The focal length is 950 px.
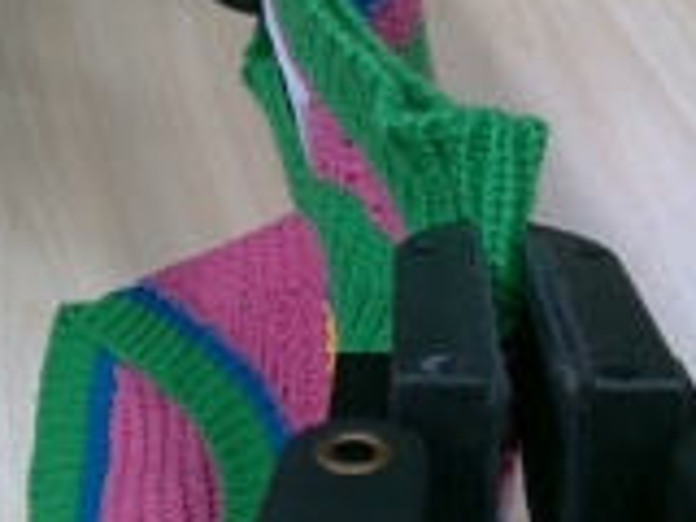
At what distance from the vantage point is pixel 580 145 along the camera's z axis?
30.7cm

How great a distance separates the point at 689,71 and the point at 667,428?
10.58 inches

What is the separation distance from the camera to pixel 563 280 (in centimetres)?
9.3

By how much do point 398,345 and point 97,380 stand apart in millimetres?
213

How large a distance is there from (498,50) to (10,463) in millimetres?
209

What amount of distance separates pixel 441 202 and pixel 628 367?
5.1cm

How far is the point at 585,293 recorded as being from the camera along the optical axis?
89mm

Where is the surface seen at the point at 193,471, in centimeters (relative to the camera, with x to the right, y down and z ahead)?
(-4.0, 5.5, 25.1)

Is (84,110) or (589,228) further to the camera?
(84,110)

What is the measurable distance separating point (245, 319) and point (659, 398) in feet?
0.675

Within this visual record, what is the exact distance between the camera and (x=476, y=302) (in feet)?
0.287

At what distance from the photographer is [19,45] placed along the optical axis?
1.236 ft

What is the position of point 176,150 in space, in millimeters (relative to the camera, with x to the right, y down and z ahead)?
(-60, -39, 336)

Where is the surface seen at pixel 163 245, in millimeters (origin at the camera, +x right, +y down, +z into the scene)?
(-60, -5, 316)

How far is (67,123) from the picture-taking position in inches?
13.85

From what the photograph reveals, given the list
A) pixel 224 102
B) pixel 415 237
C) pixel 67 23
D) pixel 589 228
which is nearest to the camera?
pixel 415 237

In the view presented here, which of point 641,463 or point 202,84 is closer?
point 641,463

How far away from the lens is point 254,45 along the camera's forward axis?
192 millimetres

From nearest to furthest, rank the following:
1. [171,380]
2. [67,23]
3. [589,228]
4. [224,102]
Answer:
[171,380]
[589,228]
[224,102]
[67,23]

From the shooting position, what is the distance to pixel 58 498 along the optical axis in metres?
0.261

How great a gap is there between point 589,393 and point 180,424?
20.0cm

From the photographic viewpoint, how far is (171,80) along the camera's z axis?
13.93 inches

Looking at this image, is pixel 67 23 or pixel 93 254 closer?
pixel 93 254
